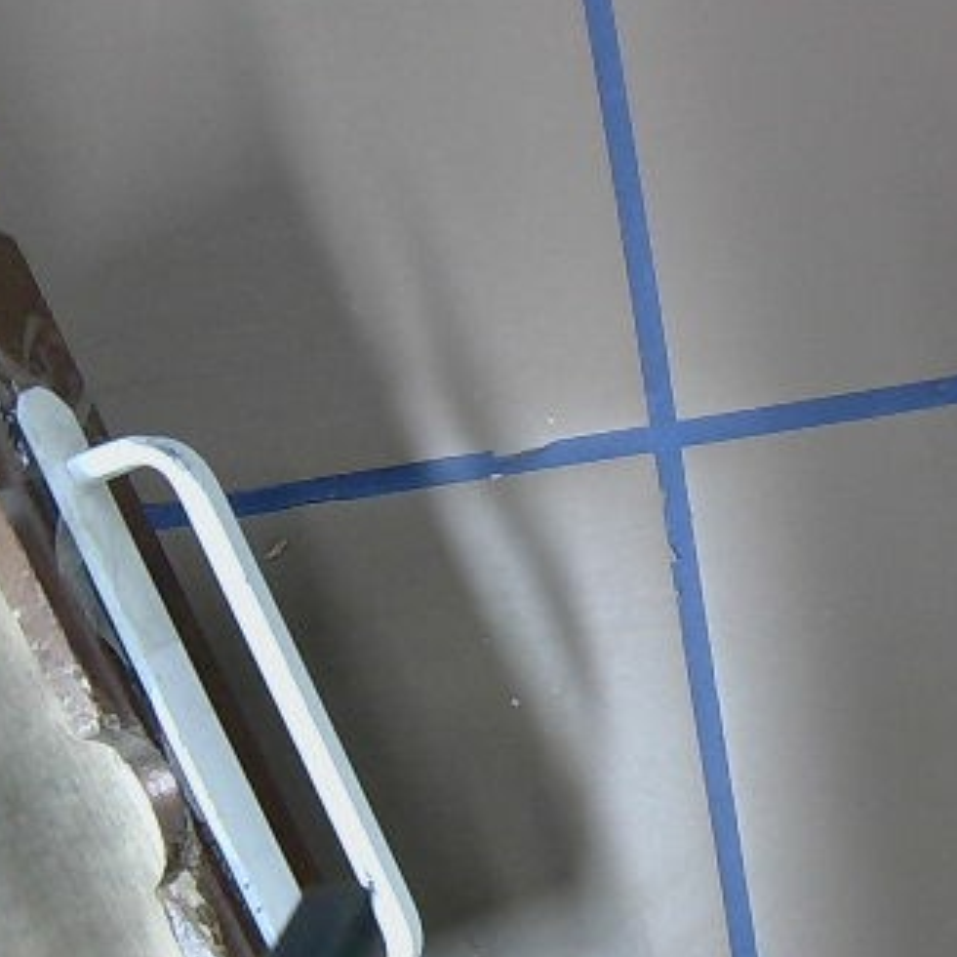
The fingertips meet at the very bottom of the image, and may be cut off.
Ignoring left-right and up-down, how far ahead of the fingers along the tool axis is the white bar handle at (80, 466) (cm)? 20.2 cm in the pointing direction.
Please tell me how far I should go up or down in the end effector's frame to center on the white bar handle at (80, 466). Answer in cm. You'd move 2.8 cm up.
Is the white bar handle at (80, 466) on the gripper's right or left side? The answer is left.
